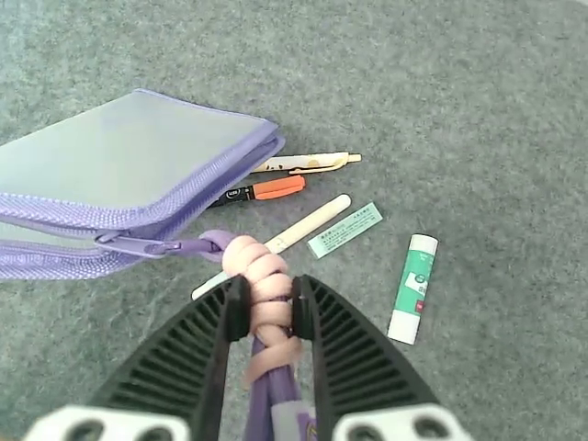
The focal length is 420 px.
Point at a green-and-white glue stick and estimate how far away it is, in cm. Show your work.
Pixel: (415, 288)
Edge pixels: (400, 341), (426, 235)
Apparent span = √((426 - 400)² + (341 - 235)²) = 109 px
Actual span ≈ 8.3 cm
Distance from the camera = focal length · actual span / apparent span = 420 · 8.3 / 109 = 32.0 cm
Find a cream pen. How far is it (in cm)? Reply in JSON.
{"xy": [303, 163], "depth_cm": 33.8}
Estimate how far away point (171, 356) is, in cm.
9.3
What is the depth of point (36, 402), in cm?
30.9
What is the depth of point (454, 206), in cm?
33.6
